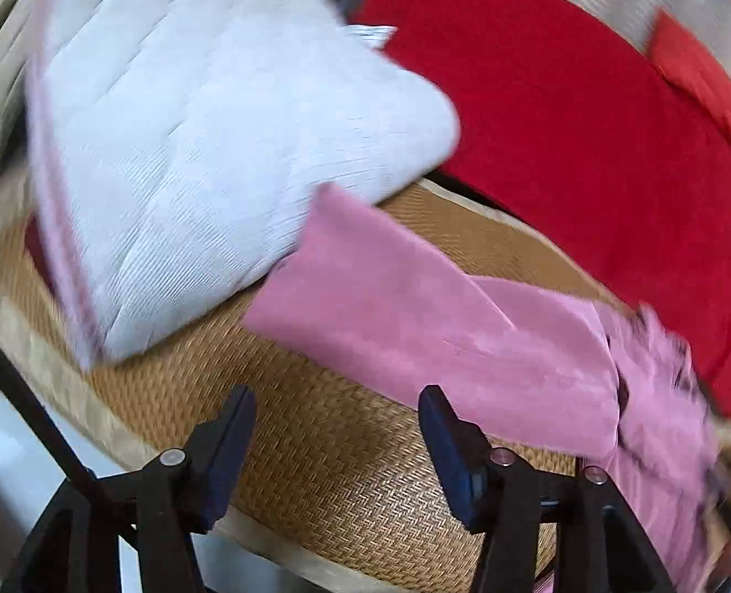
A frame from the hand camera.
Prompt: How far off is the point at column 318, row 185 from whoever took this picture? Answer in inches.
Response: 10.5 in.

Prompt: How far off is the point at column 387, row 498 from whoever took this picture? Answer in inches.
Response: 7.6 in.

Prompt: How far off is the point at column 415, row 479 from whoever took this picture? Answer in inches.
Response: 8.1 in.

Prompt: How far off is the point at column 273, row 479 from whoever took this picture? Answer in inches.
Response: 7.2 in.

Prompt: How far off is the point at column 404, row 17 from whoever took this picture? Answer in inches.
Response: 21.0 in.

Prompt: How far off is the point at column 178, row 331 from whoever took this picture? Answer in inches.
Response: 8.6 in.

